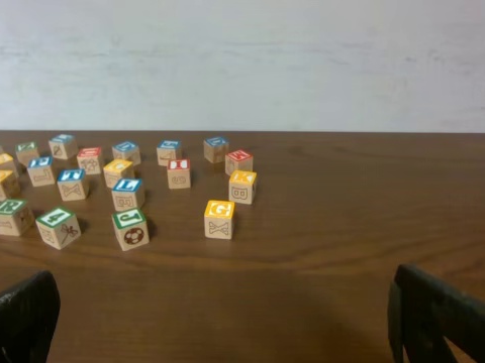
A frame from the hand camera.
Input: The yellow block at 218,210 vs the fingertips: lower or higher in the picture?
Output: higher
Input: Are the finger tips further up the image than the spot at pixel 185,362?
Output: yes
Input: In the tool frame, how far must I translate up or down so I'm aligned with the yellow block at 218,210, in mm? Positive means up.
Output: -106
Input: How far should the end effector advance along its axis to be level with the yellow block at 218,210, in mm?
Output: 238
